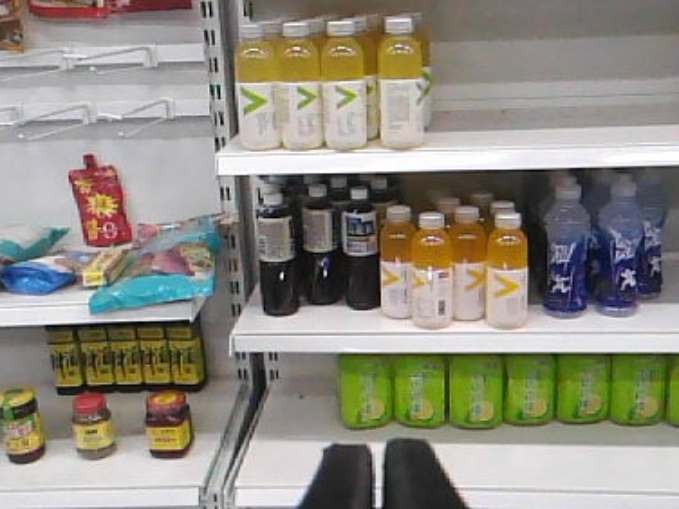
> Using depth, how far is the spot at x=96, y=44 from the spot at x=430, y=157?
[A] 70 centimeters
[B] 121 centimeters
[A] 70 centimeters
> How far away does the spot at x=345, y=479 sit from the point where this was shot?
[A] 21 centimeters
[B] 10 centimeters
[B] 10 centimeters
> How far away from the viewer does the spot at x=96, y=44 sit?
[A] 257 centimeters
[B] 165 centimeters
[B] 165 centimeters
> Looking at this photo, what's the depth of the spot at x=318, y=8?
[A] 321 centimeters
[B] 159 centimeters
[C] 649 centimeters
[D] 78 centimeters
[B] 159 centimeters
> Give the 3D distance separating the spot at x=318, y=8 and the spot at x=378, y=64.
[A] 19 centimeters
[B] 31 centimeters
[C] 11 centimeters
[D] 7 centimeters
[B] 31 centimeters
